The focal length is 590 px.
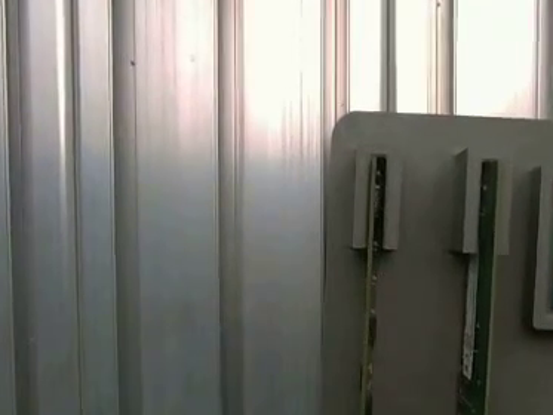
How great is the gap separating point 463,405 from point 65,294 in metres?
0.155

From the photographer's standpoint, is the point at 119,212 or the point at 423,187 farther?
the point at 119,212

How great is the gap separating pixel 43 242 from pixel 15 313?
0.030m

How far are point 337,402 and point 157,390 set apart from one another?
0.069 metres

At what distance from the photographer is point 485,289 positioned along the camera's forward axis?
0.185 m

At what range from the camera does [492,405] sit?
20.1 cm

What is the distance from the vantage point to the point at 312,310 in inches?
8.63

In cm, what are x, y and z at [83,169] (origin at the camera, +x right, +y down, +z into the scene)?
(-7.2, -1.4, 23.4)

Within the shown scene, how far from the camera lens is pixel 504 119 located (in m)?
0.208

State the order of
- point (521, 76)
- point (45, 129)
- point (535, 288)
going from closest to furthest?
point (535, 288)
point (521, 76)
point (45, 129)

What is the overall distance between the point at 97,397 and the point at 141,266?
0.054 metres

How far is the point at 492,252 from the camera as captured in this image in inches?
7.10

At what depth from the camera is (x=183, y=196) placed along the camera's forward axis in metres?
0.229

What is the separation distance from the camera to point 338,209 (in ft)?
0.705

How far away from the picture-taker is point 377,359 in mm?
208

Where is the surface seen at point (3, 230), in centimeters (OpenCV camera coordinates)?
(-10.3, 0.9, 23.6)

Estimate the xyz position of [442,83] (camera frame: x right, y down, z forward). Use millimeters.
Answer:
(62, -46, 218)

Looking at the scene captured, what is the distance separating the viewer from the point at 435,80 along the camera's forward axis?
0.717 ft

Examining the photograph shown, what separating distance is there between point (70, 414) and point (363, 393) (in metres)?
0.115

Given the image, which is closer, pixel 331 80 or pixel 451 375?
pixel 451 375

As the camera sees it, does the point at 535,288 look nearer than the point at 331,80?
Yes

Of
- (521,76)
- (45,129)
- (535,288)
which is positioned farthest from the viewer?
(45,129)

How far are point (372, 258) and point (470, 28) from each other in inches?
3.74
